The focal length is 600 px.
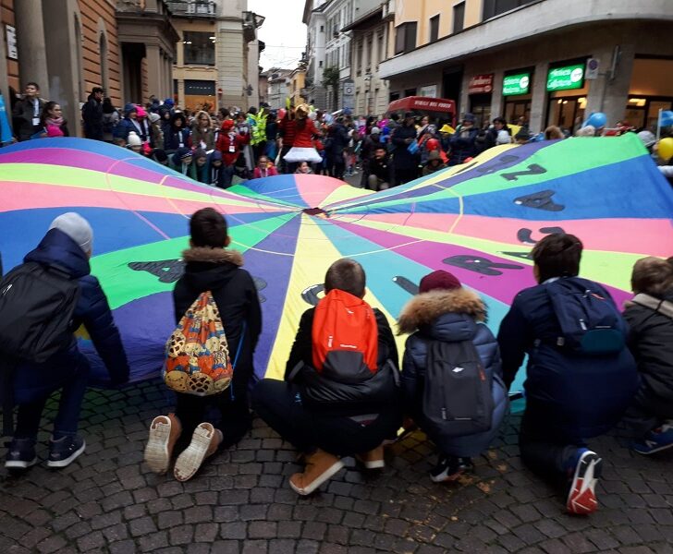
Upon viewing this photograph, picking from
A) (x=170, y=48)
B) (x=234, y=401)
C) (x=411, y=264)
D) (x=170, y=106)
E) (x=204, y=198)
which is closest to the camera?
(x=234, y=401)

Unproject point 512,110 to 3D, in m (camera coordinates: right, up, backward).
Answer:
(6.21, 5.88, -21.14)

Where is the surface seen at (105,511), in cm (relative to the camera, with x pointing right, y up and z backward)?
(-115, -117, -299)

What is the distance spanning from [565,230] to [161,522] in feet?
13.4

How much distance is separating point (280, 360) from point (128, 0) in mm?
22869

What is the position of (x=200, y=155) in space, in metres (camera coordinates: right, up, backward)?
(-2.35, 2.09, -10.34)

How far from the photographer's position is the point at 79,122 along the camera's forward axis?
13078 millimetres

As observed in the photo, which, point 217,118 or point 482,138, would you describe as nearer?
point 482,138

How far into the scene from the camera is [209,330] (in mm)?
3162

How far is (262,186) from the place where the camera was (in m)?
7.64

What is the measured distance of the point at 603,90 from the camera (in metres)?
15.9

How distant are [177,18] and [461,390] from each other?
4661 cm

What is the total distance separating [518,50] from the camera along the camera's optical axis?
65.7 ft

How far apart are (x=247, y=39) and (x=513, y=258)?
165ft

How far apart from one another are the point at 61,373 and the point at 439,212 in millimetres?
3711

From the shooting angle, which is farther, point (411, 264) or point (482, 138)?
point (482, 138)

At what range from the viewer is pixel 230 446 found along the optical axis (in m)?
3.61

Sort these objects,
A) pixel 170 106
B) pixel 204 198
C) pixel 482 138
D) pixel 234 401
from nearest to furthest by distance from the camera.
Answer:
pixel 234 401 < pixel 204 198 < pixel 482 138 < pixel 170 106

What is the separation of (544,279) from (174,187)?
145 inches

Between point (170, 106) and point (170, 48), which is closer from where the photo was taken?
point (170, 106)

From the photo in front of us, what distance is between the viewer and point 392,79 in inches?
1287

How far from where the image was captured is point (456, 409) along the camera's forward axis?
2.93 meters

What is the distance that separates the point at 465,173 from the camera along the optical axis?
663cm
